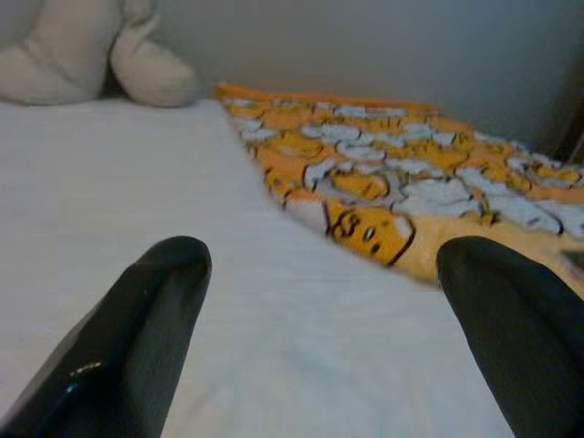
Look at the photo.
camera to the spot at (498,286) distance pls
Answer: 7.7cm.
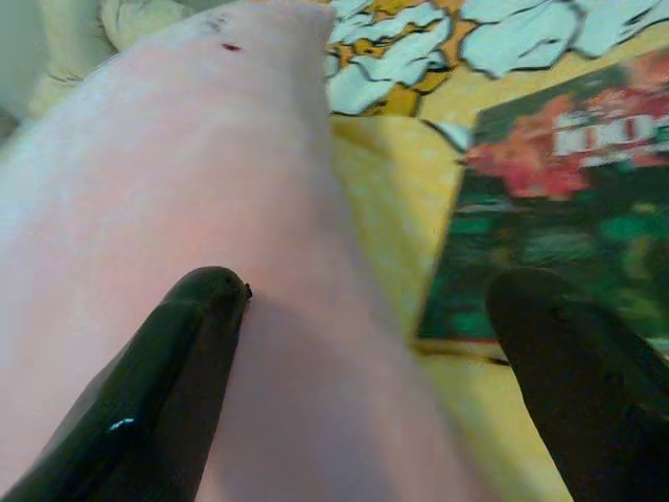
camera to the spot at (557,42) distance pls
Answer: 35.6cm.
